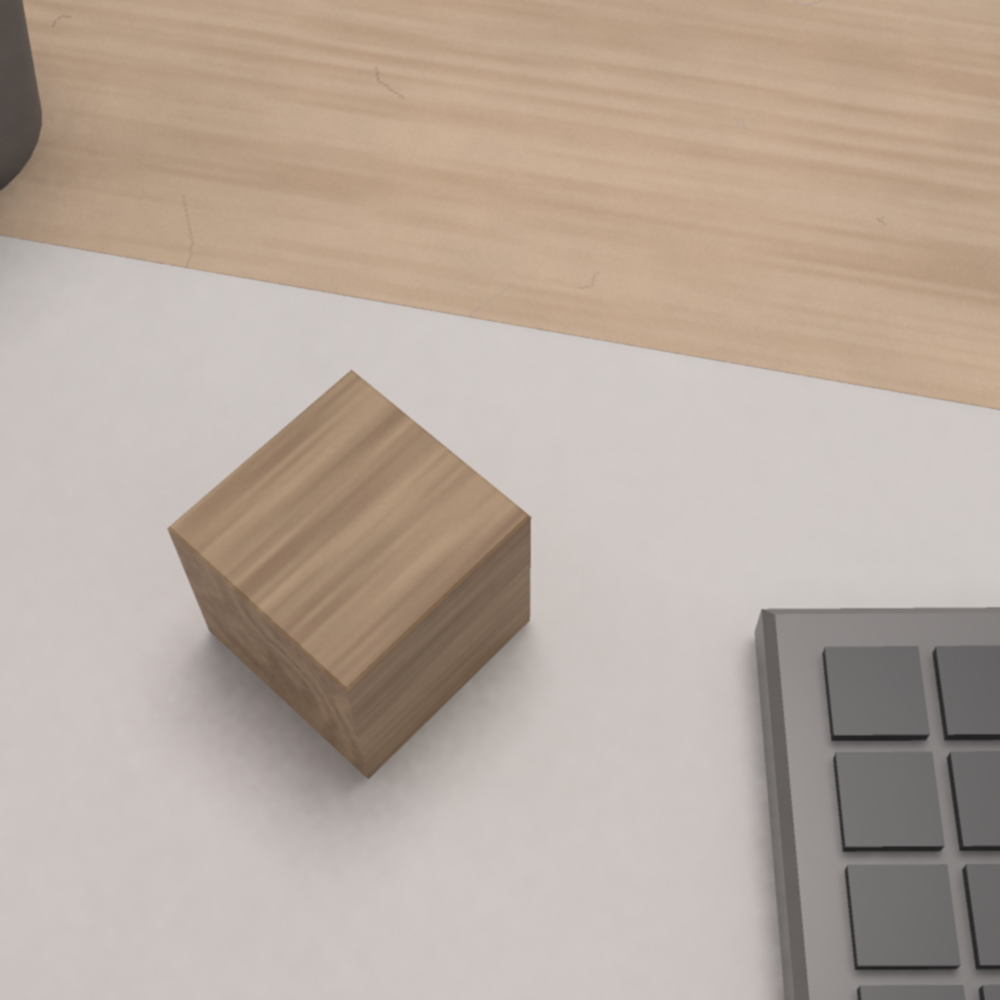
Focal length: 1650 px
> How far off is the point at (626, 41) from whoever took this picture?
About 372 mm.
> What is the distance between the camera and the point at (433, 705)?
292 mm from the camera.
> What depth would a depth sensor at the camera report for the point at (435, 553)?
Around 265 mm.
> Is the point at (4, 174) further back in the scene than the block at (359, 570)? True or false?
true
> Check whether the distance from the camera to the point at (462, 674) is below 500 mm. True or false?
true
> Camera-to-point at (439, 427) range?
That's 325 mm.
